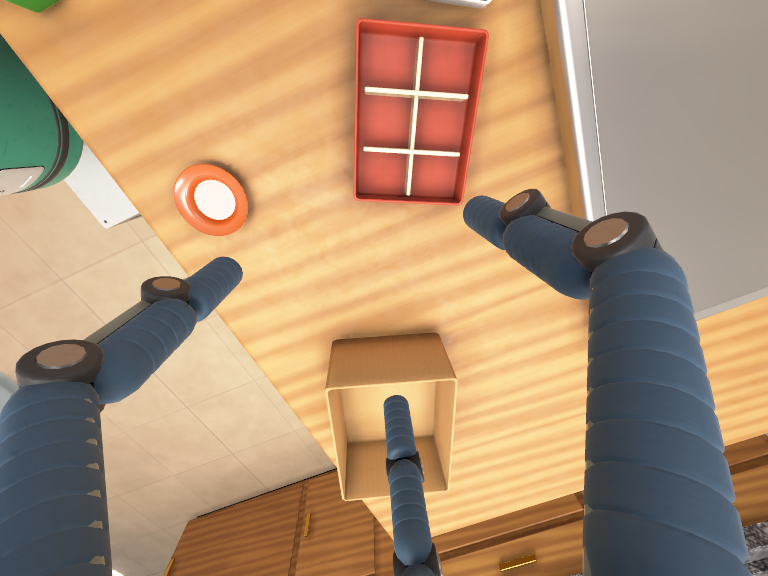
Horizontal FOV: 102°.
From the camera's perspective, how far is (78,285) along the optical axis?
1477mm

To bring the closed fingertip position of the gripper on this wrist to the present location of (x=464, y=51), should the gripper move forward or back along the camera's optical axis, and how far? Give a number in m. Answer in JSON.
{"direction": "forward", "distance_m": 0.270}

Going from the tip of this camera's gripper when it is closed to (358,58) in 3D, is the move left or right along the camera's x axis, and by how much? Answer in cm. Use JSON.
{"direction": "left", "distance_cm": 2.5}

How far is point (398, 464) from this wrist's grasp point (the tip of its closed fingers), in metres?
0.080

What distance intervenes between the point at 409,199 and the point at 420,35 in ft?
0.698

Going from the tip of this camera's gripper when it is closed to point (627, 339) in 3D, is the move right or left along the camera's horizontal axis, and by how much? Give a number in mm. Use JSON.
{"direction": "right", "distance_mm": 48}

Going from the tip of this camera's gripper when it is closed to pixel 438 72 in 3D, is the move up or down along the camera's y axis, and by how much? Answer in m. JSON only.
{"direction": "up", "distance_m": 0.316}

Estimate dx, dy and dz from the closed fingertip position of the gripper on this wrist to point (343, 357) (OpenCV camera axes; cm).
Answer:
(-6.6, 11.9, 40.7)

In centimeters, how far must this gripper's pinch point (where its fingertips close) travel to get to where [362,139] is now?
38.9

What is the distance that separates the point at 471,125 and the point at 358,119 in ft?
0.539

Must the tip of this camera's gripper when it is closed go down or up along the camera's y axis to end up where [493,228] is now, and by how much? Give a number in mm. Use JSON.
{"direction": "up", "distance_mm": 31}

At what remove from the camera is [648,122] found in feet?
1.485

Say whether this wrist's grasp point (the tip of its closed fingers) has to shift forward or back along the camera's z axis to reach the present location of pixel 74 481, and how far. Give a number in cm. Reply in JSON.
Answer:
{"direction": "back", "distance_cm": 11.0}

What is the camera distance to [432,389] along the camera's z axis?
699mm

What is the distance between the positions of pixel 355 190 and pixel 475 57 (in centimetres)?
24.6

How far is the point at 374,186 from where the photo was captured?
1.660 ft

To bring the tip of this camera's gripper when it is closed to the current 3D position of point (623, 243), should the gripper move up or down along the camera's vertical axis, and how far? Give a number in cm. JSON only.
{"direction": "up", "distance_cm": 1.8}

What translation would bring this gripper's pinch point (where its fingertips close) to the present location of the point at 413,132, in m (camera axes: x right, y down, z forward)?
(0.051, -0.234, 0.284)

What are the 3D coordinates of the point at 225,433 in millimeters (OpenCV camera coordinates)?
(-985, 904, 1940)

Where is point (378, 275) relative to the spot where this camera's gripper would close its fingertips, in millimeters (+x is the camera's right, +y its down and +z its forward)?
(-2, -32, 412)
